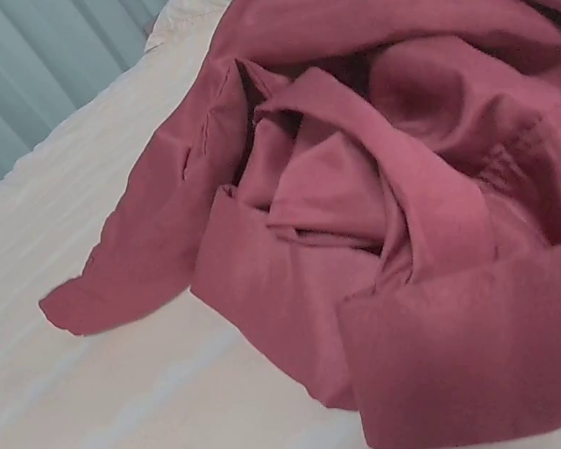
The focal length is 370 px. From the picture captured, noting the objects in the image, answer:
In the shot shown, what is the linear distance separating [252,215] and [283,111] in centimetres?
6.0

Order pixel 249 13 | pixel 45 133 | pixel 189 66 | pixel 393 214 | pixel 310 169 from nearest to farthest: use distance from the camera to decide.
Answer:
pixel 393 214, pixel 310 169, pixel 249 13, pixel 189 66, pixel 45 133

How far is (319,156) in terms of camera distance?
14.5 centimetres

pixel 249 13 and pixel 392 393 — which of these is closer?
pixel 392 393

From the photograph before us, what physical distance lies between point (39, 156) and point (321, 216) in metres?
0.765

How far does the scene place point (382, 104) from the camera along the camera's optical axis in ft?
0.662

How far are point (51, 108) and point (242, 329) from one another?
1.230 m

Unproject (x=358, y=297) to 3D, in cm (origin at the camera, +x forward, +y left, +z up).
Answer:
(11.5, -2.4, -2.1)

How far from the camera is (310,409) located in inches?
5.67

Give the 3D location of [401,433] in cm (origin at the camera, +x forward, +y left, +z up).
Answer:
(9.8, -3.7, -5.5)

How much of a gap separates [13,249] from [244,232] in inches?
15.45

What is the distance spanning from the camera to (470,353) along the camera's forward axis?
0.303 ft

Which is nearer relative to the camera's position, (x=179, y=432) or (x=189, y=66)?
(x=179, y=432)

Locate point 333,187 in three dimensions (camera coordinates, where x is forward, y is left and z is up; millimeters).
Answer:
(141, -19, 13)

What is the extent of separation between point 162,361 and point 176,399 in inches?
1.08

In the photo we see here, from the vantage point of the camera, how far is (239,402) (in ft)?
0.509

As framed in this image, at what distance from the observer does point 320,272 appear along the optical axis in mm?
134

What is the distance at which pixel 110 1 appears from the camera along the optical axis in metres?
1.139

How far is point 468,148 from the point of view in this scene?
0.469 ft

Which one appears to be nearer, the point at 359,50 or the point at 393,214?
the point at 393,214

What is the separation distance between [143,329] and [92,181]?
0.288 metres

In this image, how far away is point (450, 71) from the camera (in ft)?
0.497

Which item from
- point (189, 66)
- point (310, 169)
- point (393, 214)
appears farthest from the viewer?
point (189, 66)
